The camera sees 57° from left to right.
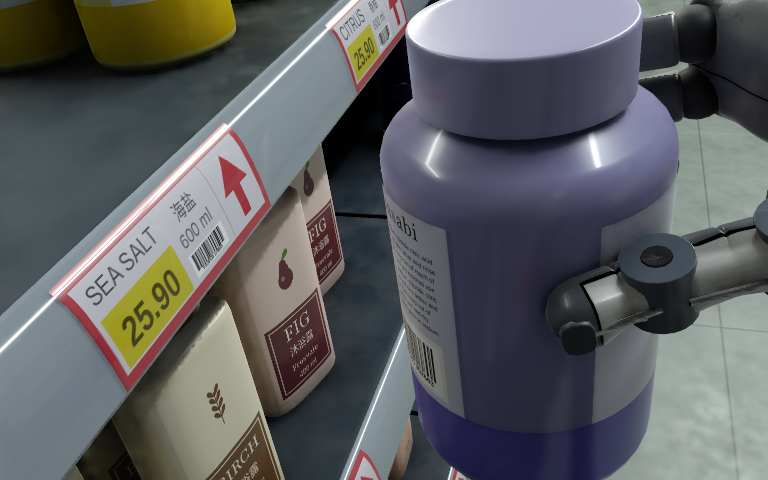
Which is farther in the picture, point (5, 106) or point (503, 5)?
point (5, 106)

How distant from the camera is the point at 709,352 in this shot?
194.4 cm

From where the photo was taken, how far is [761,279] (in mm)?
172

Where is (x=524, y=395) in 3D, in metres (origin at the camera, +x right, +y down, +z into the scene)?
(0.041, 0.045, 0.207)

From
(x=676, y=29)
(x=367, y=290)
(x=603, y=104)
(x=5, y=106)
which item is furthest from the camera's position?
(x=367, y=290)

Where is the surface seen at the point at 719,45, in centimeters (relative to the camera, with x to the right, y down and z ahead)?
(11.0, -6.4, 23.4)

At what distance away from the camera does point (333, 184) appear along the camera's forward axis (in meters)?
0.845

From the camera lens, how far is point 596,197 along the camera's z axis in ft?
0.561

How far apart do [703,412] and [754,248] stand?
5.947 feet

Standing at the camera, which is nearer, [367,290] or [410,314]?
[410,314]

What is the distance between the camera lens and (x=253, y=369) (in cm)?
52.2

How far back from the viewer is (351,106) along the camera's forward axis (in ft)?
3.367

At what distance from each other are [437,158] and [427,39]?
30 mm

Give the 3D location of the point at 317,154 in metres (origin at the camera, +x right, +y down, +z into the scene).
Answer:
(-0.058, -0.074, 0.616)

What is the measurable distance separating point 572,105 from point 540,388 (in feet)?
0.272

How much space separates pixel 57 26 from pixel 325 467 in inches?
13.14

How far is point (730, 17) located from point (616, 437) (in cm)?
13.9

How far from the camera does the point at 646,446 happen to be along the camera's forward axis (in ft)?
5.644

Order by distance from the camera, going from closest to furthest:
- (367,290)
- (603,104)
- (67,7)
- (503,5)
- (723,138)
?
(603,104) → (503,5) → (67,7) → (367,290) → (723,138)

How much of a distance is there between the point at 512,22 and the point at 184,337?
265 mm

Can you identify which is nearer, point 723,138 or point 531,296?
point 531,296

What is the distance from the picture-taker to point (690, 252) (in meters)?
0.173

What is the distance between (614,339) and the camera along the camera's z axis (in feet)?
0.652
